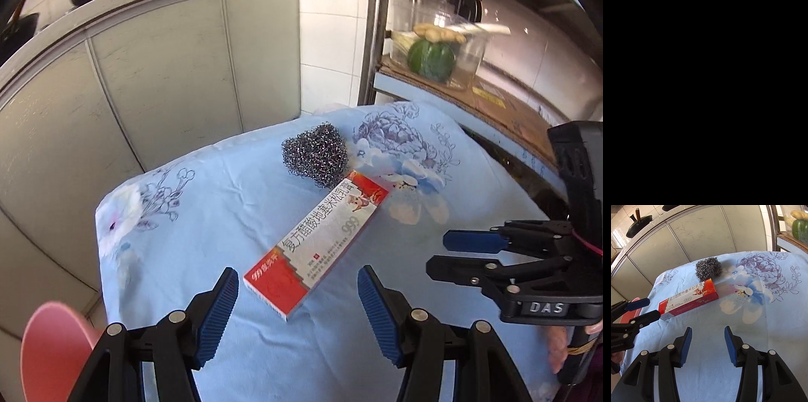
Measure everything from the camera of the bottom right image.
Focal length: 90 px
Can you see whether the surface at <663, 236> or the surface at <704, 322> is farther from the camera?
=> surface at <663, 236>
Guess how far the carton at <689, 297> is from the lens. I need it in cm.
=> 17.4
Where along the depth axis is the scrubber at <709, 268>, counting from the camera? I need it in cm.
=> 19.0
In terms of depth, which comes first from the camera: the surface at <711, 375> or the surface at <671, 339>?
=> surface at <711, 375>
